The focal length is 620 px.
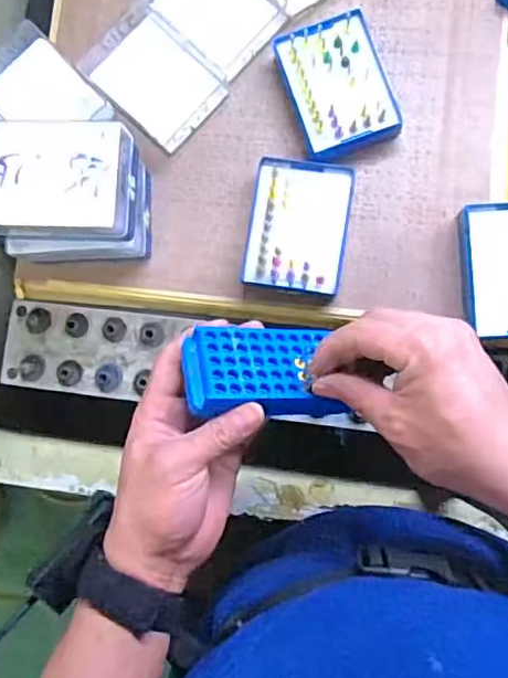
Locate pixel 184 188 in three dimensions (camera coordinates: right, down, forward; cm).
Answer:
(-6.0, -13.2, 53.1)

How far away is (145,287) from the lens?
53.5 cm

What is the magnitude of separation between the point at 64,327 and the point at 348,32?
35.0 cm

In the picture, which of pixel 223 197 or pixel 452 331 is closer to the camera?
pixel 452 331

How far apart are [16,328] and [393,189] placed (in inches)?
13.95

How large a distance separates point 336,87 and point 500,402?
0.950 feet

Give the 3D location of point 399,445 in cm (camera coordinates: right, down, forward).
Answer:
(8.1, 5.9, 35.1)

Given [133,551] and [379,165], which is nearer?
[133,551]

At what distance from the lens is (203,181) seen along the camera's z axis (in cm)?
53.0

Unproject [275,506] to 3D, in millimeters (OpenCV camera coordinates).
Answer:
(20, 154, 592)

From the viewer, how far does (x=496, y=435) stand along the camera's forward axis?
0.332 metres

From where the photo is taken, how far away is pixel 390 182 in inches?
20.09

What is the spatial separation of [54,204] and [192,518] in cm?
23.4

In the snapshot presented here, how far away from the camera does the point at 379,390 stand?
359mm

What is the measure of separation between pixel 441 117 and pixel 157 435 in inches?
13.69

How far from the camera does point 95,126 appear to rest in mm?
432

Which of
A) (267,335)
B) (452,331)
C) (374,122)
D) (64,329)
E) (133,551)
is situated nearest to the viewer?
(452,331)

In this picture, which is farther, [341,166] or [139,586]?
[341,166]

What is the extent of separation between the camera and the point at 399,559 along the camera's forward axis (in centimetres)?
37.6

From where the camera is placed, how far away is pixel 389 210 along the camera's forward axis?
51.1cm

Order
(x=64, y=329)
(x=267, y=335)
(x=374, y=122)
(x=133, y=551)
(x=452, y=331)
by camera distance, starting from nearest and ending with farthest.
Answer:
(x=452, y=331) → (x=133, y=551) → (x=267, y=335) → (x=374, y=122) → (x=64, y=329)

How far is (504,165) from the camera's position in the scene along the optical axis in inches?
19.82

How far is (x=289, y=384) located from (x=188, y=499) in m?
0.094
